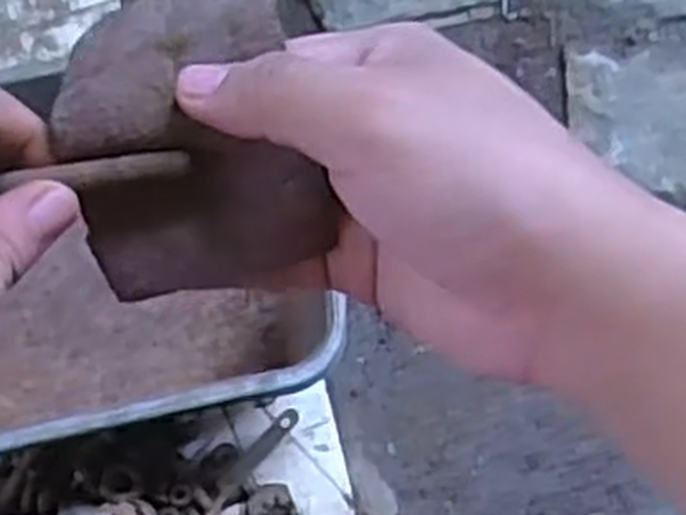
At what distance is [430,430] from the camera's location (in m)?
0.824

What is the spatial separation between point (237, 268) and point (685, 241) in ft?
0.429

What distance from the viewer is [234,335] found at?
32.55 inches

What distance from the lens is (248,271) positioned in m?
0.349

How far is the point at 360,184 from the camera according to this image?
0.980ft

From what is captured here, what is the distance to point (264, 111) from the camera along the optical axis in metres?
0.310

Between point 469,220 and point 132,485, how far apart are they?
52.6cm

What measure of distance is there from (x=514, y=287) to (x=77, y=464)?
1.744ft

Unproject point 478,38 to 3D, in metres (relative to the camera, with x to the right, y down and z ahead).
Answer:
(0.105, -0.172, 0.928)

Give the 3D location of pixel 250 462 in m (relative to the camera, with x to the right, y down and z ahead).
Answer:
(-0.066, 0.148, 0.790)

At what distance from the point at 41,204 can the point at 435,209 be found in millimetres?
120

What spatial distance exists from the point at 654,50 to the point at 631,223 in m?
0.672

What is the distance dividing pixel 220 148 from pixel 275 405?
0.492m

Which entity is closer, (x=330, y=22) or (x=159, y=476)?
(x=159, y=476)

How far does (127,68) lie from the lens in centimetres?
34.0

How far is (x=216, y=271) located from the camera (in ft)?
1.157

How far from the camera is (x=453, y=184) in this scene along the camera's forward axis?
29.3 cm

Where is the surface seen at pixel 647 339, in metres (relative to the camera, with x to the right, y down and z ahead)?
(0.075, 0.021, 0.289)

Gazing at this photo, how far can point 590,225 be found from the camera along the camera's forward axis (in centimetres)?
29.4
